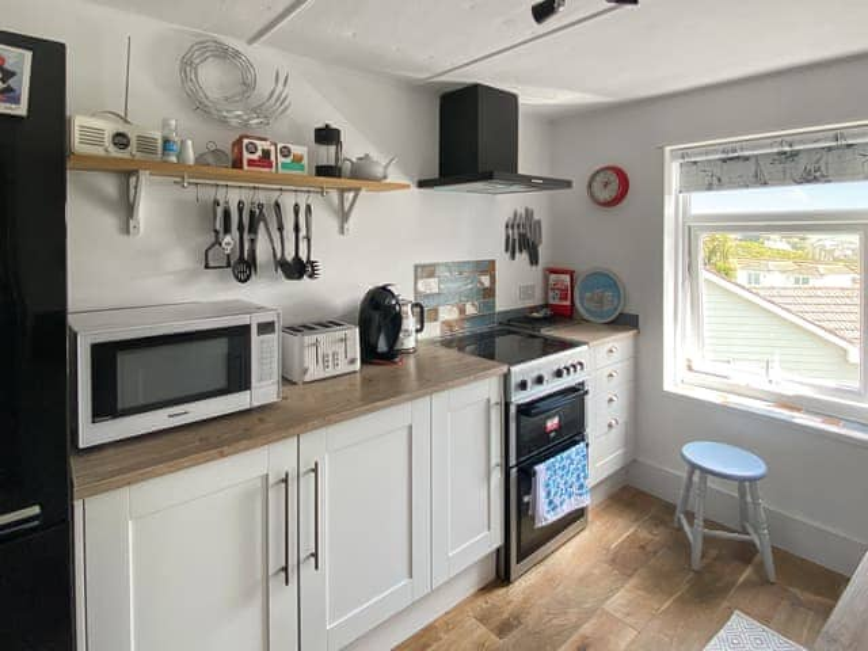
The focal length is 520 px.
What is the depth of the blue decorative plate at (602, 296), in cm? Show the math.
Edge pixels: (600, 268), (600, 324)
Actual span ≈ 31.9 cm
Apparent span = 324 - 268 = 56 px
Depth = focal length * actual span / apparent span = 520 * 31.9 / 56 = 296.2 cm
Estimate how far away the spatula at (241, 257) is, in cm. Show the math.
Edge pixels: (242, 200), (241, 283)
Actual span ≈ 30.6 cm
Apparent span = sqrt((242 - 241)^2 + (283 - 200)^2) = 83 px
Depth = focal length * actual span / apparent span = 520 * 30.6 / 83 = 191.7 cm
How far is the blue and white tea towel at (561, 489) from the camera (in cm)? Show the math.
Edge pixels: (585, 441), (535, 527)
Actual span ≈ 43.1 cm
Apparent span = sqrt((585 - 535)^2 + (527 - 441)^2) = 99 px
Depth = focal length * actual span / apparent span = 520 * 43.1 / 99 = 226.4 cm
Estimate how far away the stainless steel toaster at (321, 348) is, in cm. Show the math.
Edge pixels: (281, 352), (360, 352)
Actual span ≈ 28.5 cm
Apparent span = 360 - 281 = 79 px
Depth = focal length * actual span / apparent span = 520 * 28.5 / 79 = 187.6 cm
